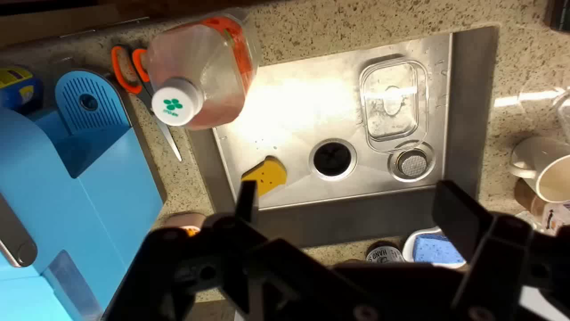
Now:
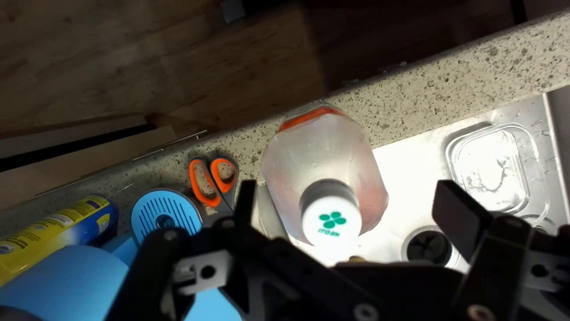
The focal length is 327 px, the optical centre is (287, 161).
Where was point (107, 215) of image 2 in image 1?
[30, 86]
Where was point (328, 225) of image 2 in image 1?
[170, 107]
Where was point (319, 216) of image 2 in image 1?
[164, 100]
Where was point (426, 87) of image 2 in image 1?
[336, 12]
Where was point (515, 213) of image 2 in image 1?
[403, 137]
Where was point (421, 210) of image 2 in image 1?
[331, 123]
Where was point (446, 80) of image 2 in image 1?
[354, 9]
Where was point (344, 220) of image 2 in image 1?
[180, 106]
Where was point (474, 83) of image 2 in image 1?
[378, 16]
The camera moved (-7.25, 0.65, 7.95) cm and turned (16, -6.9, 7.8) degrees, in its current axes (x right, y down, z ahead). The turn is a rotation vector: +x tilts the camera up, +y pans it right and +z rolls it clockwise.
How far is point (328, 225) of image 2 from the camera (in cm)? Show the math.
Match in image 1: (170, 107)
Lens distortion: small
Corrected for the turn = (170, 107) rotated by (-16, 6.9, -7.8) degrees = (213, 212)
Parallax in x = 213 - 328 = -115 px
Pixels from centre = 213 - 287 = -74 px
Depth = (focal length × move right - pixels from centre × move ahead) / parallax = (327 × (-7.25) - (-74) × 7.95) / (-115) = (-2370.75 - (-588.3)) / (-115) = -1782.45 / (-115) = 15.5 cm
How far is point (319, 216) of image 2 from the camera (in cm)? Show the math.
Match in image 1: (164, 100)
Lens distortion: small
Corrected for the turn = (164, 100) rotated by (-16, 6.9, -7.8) degrees = (207, 206)
Parallax in x = 207 - 319 = -112 px
Pixels from centre = 207 - 287 = -80 px
Depth = (focal length × move right - pixels from centre × move ahead) / parallax = (327 × (-7.25) - (-80) × 7.95) / (-112) = (-2370.75 - (-636)) / (-112) = -1734.75 / (-112) = 15.5 cm
